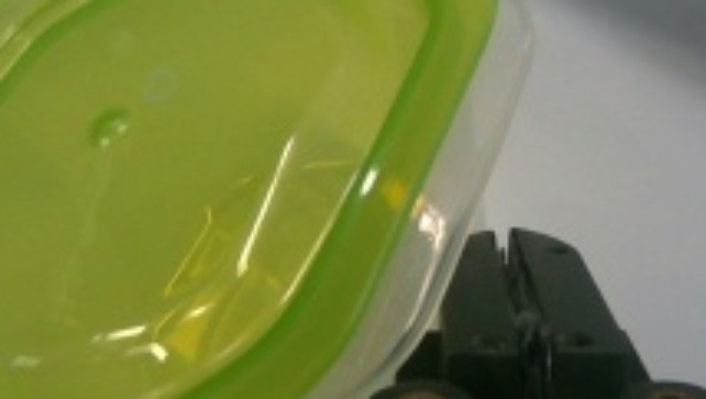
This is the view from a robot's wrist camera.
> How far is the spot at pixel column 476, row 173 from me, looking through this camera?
5.9 inches
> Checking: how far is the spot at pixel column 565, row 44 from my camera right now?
6.4 inches
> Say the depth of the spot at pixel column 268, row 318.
5.9 inches
